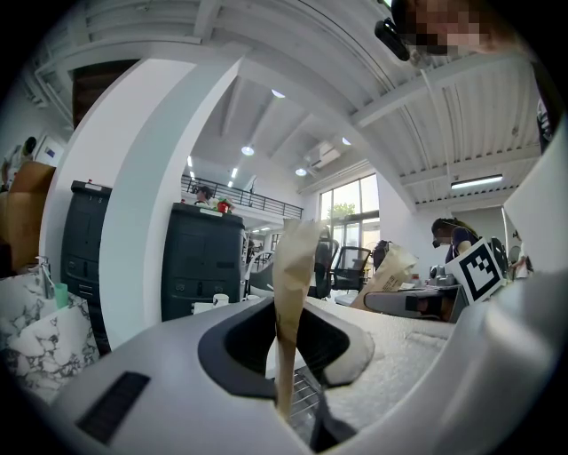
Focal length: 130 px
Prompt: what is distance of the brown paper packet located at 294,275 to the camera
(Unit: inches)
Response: The brown paper packet located at 294,275 sits about 3.1 inches away.

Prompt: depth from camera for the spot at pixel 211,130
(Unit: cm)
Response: About 464.1 centimeters.

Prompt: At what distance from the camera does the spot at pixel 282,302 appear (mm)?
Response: It's about 81 millimeters away.

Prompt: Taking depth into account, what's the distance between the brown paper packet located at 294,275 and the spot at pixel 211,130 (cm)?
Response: I'd say 699.7 centimeters.

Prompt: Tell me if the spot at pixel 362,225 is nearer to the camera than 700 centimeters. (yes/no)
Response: yes

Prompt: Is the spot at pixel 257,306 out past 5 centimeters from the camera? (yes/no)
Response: yes

